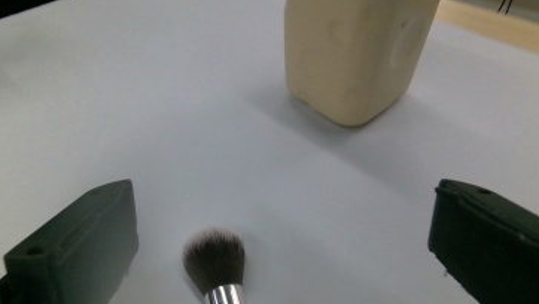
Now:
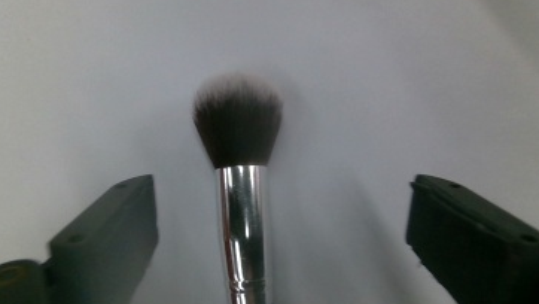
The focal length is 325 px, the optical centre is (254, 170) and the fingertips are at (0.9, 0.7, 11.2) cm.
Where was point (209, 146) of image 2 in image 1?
[196, 280]
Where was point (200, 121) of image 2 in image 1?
[188, 263]
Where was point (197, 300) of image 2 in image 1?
out of view
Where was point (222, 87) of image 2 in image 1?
[201, 236]
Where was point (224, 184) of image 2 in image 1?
[212, 301]
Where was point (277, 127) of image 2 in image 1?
[242, 256]
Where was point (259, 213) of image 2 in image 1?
out of view
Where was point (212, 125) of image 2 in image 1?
[198, 263]
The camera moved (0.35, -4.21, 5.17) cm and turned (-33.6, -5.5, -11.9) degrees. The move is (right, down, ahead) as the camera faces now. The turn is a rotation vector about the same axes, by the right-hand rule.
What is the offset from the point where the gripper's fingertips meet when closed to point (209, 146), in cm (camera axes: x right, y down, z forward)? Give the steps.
Match in image 1: (196, 280)
Lens distortion: small
Without the rotation = (196, 280) rotated by (33.6, 5.5, 11.9) degrees = (228, 74)
Disparity in y = 74 − 146 = -72 px
Pixels from centre = 74 − 170 = -96 px
Depth = (focal length × move down − pixels from centre × move ahead) ÷ disparity = (325 × (-4.21) − (-96) × 5.17) ÷ (-72) = (-1368.25 − (-496.32)) ÷ (-72) = -871.93 ÷ (-72) = 12.1 cm
Right of the camera = (x − centre x) × depth ÷ focal length = (209 − 254) × 12.1 ÷ 325 = -1.7 cm
Down from the camera = (y − centre y) × depth ÷ focal length = (146 − 170) × 12.1 ÷ 325 = -0.9 cm
Offset = (right, down, depth) − fingertips = (-1.7, -0.9, 12.1) − (0.9, 0.7, 11.2) = (-2.6, -1.6, 0.9) cm
Would closing now pinch that exact spot? maybe
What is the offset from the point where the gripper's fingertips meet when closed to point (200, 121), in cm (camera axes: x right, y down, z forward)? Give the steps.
Match in image 1: (188, 263)
Lens distortion: small
Without the rotation = (188, 263) rotated by (33.6, 5.5, 11.9) degrees = (222, 55)
Disparity in y = 55 − 121 = -66 px
Pixels from centre = 55 − 170 = -115 px
Depth = (focal length × move down − pixels from centre × move ahead) ÷ disparity = (325 × (-4.21) − (-115) × 5.17) ÷ (-66) = (-1368.25 − (-594.55)) ÷ (-66) = -773.7 ÷ (-66) = 11.7 cm
Right of the camera = (x − centre x) × depth ÷ focal length = (200 − 254) × 11.7 ÷ 325 = -1.9 cm
Down from the camera = (y − centre y) × depth ÷ focal length = (121 − 170) × 11.7 ÷ 325 = -1.8 cm
Offset = (right, down, depth) − fingertips = (-1.9, -1.8, 11.7) − (0.9, 0.7, 11.2) = (-2.8, -2.5, 0.5) cm
Would closing now pinch that exact spot? no
